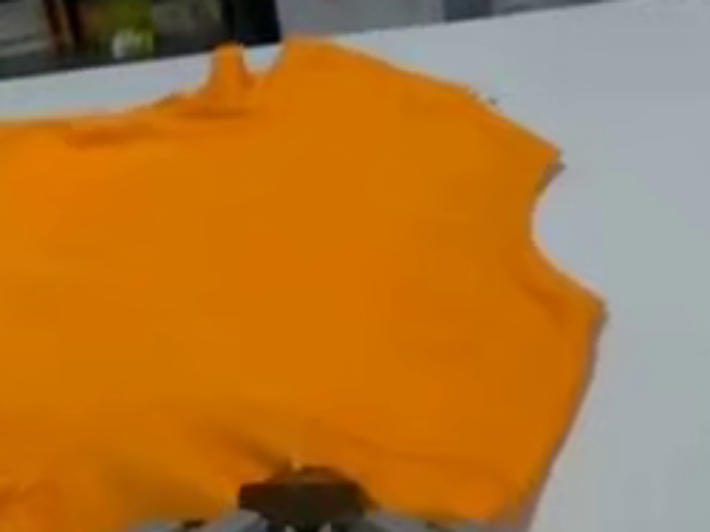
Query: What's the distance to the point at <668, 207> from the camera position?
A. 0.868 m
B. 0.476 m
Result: B
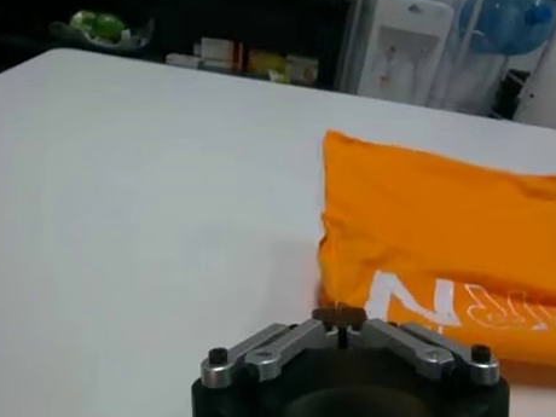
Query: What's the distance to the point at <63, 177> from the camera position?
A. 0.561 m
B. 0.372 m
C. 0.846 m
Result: B
